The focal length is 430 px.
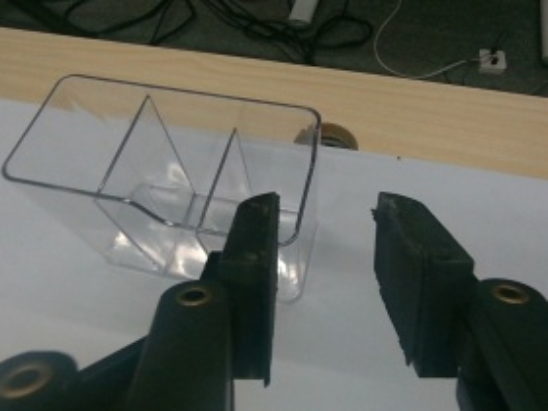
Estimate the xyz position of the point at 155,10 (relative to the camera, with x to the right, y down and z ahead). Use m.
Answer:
(-0.372, -0.614, 1.348)

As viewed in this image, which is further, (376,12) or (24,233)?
(376,12)

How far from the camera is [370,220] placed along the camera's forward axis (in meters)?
0.269

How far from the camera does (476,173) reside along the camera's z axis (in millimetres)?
277

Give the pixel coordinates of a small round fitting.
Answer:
(327, 139)

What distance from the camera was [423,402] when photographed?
8.58 inches

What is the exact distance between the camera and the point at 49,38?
408 mm

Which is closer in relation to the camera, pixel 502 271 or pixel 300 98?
pixel 502 271

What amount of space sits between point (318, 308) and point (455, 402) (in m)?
0.086

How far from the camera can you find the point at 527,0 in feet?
4.146

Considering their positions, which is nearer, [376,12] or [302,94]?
[302,94]

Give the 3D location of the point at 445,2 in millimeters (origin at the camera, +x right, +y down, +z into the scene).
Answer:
(531, -628, 1287)

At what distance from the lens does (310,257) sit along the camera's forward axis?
0.835ft

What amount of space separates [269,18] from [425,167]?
116.3 centimetres

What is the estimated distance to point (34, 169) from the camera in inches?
7.72

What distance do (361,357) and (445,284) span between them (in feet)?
0.582

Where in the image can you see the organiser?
[161, 175]

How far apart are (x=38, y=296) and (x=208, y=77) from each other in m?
0.214

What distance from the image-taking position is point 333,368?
0.229 meters
